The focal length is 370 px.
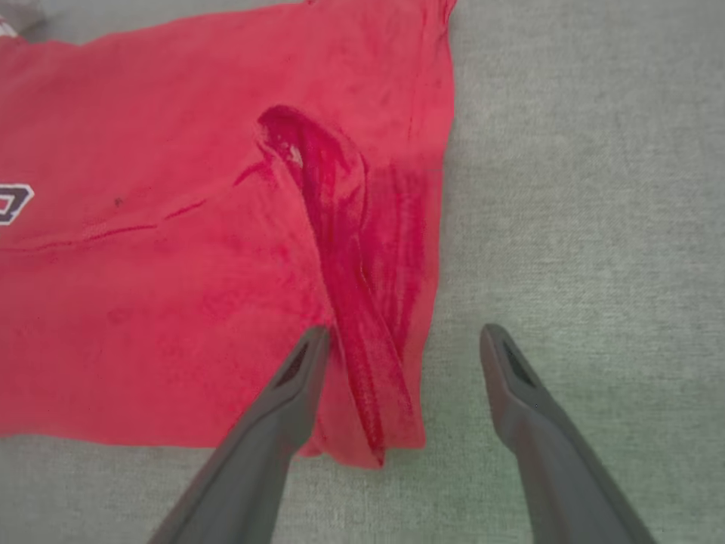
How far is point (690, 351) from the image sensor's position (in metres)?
0.115

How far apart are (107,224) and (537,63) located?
0.212 m

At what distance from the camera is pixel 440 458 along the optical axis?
130mm

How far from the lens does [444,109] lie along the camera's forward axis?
0.152 m

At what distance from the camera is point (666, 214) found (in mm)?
128

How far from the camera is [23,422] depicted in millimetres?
172

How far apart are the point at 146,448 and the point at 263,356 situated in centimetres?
6.9

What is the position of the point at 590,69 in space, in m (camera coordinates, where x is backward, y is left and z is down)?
(-0.152, -0.100, -0.089)

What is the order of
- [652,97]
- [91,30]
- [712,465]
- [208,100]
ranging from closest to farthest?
[712,465]
[652,97]
[208,100]
[91,30]

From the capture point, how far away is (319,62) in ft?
0.563

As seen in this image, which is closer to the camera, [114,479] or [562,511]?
[562,511]

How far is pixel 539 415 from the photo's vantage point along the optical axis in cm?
7.1

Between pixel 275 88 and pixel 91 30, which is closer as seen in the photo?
pixel 275 88

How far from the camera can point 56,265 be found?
0.597ft

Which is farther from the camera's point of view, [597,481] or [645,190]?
[645,190]

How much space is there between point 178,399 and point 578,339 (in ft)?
0.507

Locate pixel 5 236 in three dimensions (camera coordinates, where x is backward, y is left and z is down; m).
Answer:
(-0.198, 0.183, -0.018)

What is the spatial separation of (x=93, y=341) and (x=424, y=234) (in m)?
0.149

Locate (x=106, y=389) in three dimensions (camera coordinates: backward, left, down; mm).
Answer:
(-162, 107, 49)

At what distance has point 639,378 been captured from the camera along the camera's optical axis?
118mm

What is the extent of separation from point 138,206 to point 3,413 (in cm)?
11.2

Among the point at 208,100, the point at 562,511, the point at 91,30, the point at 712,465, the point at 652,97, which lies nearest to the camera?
the point at 562,511

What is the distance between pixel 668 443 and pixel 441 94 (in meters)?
0.155
